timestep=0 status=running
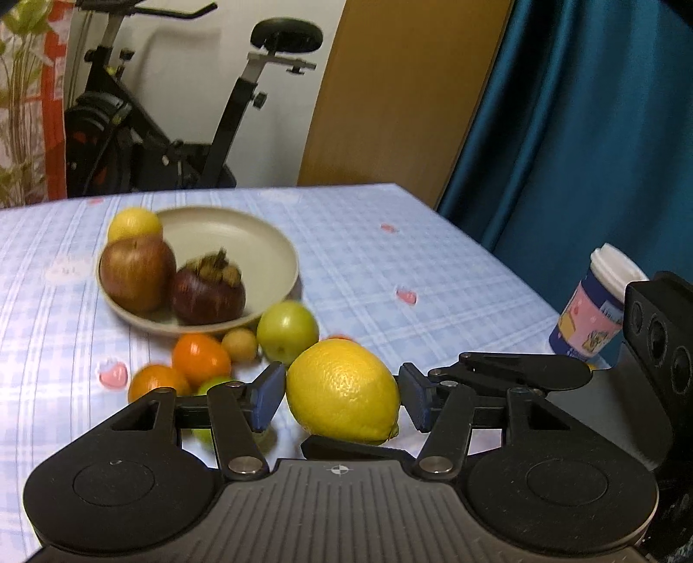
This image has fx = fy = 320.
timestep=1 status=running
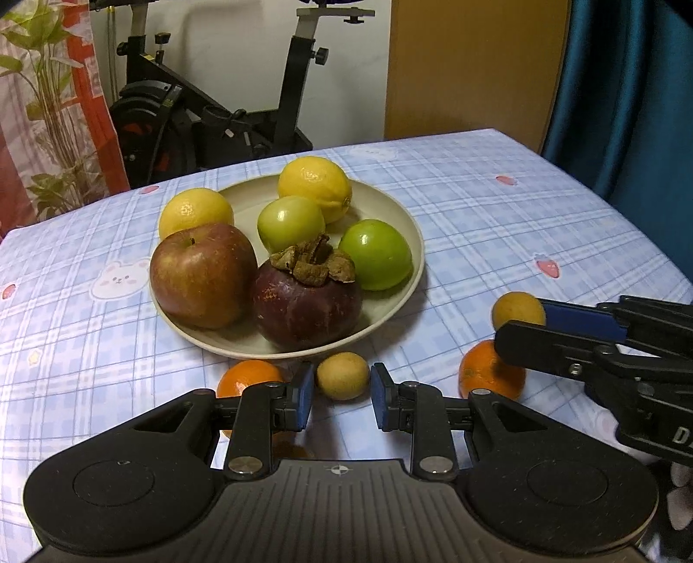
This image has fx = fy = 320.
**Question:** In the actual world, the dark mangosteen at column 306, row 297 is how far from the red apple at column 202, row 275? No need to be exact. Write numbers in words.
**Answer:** Fifty-five millimetres

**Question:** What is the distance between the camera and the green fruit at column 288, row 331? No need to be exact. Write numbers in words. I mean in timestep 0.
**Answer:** Two hundred eighteen millimetres

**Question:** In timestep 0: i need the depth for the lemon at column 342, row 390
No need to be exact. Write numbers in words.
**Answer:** One hundred thirty-one millimetres

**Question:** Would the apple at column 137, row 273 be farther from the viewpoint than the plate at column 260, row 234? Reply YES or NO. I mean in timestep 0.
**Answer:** NO

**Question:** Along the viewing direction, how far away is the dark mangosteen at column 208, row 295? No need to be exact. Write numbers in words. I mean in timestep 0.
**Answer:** Two hundred seven millimetres

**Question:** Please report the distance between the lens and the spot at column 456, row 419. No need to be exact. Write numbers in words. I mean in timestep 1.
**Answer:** Ninety-three millimetres

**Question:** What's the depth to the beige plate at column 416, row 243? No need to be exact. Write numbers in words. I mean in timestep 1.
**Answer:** Two hundred sixteen millimetres

